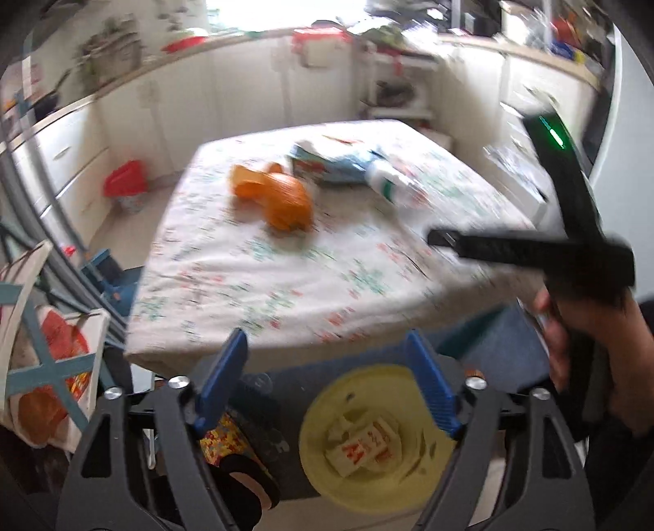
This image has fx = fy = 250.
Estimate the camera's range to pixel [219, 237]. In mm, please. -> 262 mm.
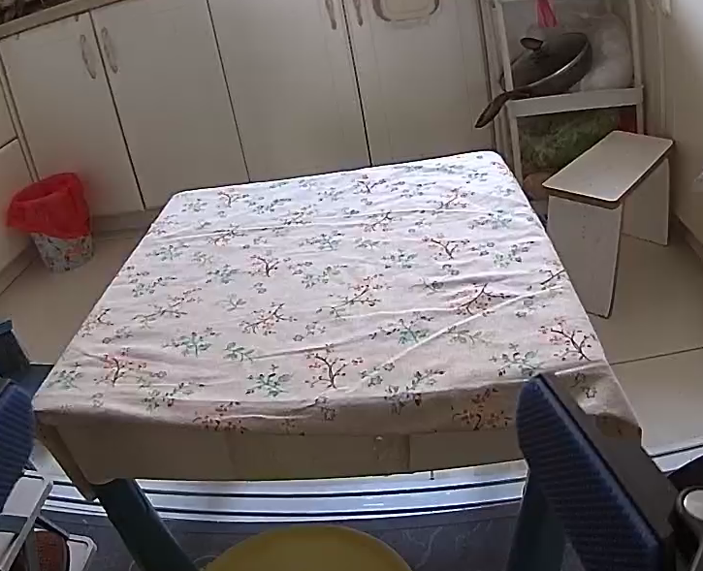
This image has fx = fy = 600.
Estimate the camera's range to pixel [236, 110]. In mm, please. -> 1653 mm.
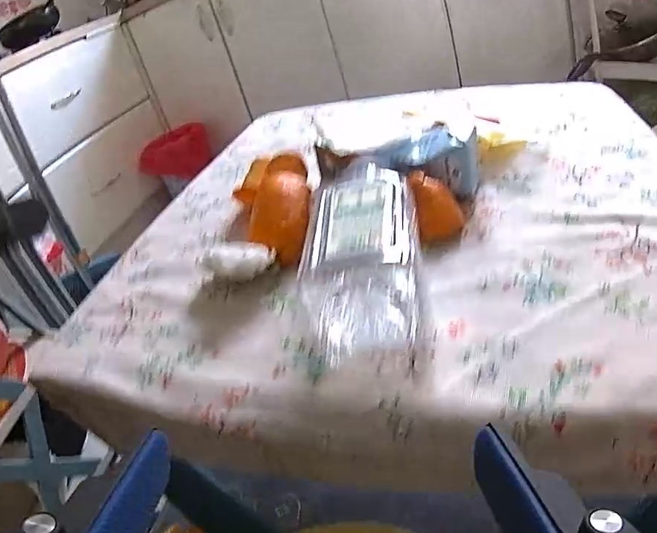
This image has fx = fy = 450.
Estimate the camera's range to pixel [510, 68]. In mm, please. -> 1196 mm.
